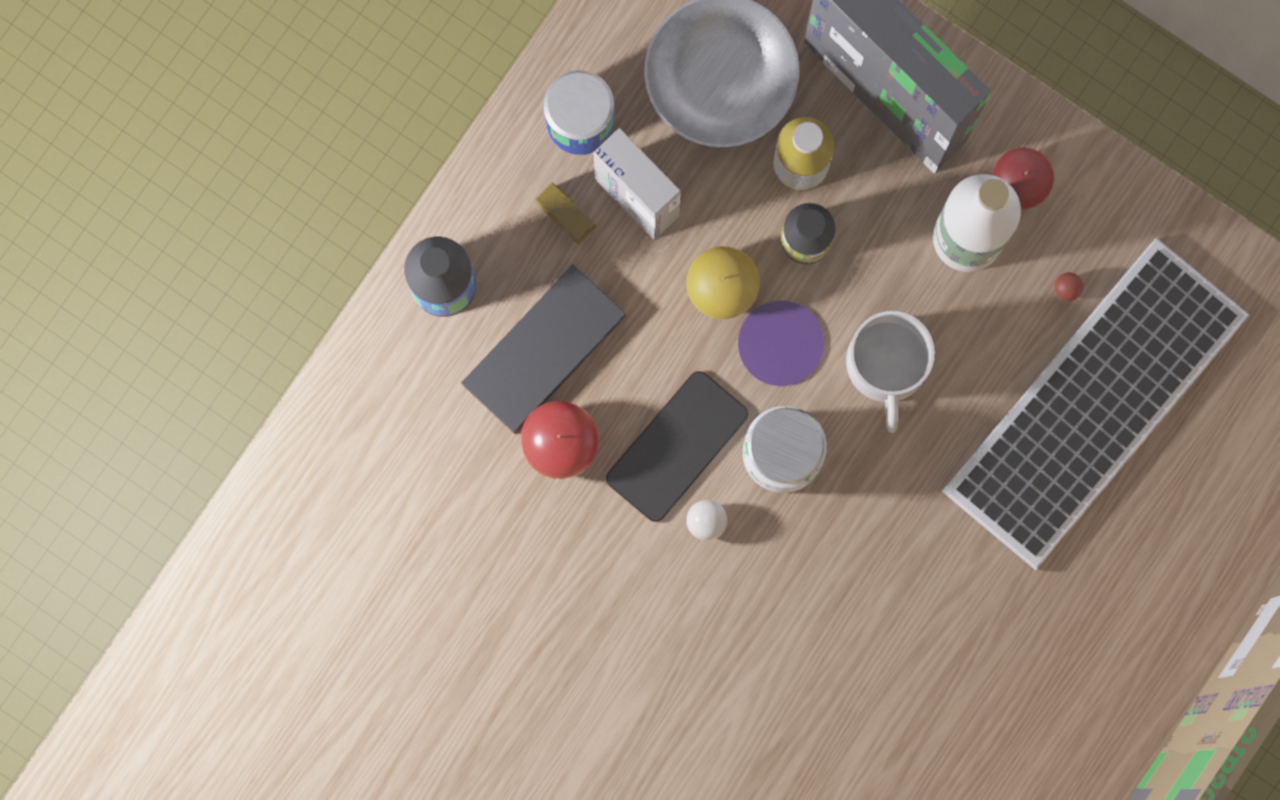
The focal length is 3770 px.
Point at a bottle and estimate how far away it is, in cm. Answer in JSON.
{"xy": [808, 233], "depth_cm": 394.8}
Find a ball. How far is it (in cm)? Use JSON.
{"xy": [1069, 286], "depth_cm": 402.6}
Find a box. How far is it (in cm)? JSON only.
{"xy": [637, 184], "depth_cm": 388.9}
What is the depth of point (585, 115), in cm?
396.6
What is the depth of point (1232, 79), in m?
4.709
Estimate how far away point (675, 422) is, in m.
4.035
